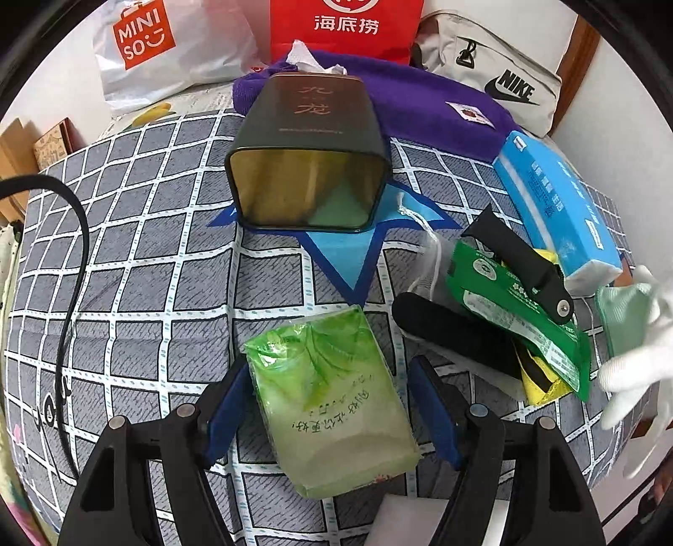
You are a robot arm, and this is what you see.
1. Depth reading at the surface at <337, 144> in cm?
About 10.3 cm.
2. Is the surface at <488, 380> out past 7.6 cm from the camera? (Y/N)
Y.
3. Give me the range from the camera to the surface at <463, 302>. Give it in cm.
About 10.9 cm.
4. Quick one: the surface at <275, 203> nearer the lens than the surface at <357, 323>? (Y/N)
N.
